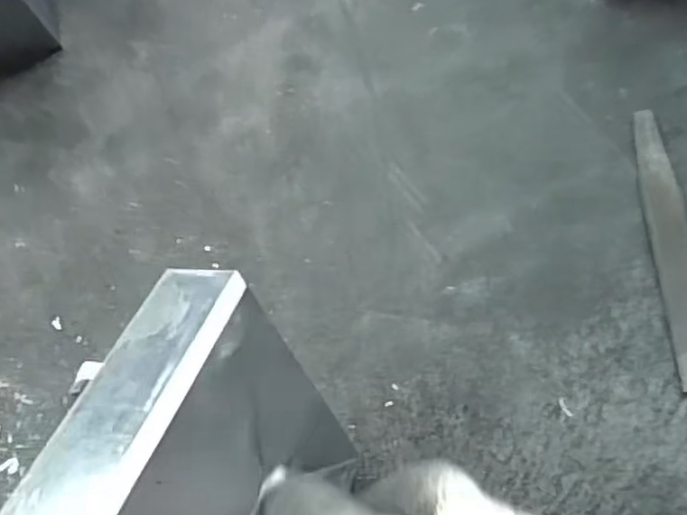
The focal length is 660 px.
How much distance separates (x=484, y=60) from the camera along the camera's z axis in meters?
0.412

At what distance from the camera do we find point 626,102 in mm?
386

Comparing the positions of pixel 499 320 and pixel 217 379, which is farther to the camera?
pixel 499 320

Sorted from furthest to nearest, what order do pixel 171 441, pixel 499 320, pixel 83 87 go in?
1. pixel 83 87
2. pixel 499 320
3. pixel 171 441

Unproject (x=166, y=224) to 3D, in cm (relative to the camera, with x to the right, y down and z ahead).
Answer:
(-10.0, -1.7, 39.7)

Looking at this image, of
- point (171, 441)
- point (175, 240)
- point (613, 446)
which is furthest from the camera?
point (175, 240)

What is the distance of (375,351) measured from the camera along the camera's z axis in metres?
0.352

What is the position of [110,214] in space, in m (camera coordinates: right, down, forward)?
(-0.133, -0.023, 0.405)

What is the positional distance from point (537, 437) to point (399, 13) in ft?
0.917

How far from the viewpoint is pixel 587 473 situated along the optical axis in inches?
12.24

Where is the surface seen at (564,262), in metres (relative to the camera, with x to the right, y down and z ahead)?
(0.124, 0.004, 0.356)

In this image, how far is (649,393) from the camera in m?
0.320

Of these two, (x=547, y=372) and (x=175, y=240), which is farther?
(x=175, y=240)

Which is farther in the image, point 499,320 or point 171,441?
point 499,320

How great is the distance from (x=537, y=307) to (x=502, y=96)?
136mm

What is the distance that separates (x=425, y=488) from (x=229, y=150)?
0.253 m

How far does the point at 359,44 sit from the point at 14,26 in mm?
208

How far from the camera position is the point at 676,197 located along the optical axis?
0.354 metres

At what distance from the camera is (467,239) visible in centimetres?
36.8

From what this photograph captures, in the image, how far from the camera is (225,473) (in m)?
0.223

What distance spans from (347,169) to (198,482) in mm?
226

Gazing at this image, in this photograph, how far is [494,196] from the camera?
37.6 cm
